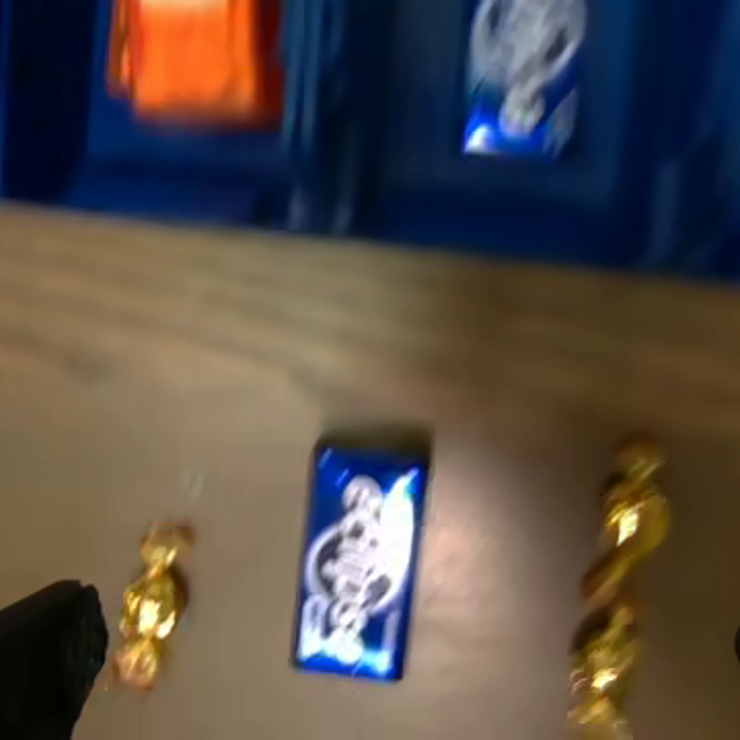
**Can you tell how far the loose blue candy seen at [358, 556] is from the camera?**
about 22.0 cm

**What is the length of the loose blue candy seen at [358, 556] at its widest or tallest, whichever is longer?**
about 7.3 cm

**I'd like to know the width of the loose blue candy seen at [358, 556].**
about 3.6 cm

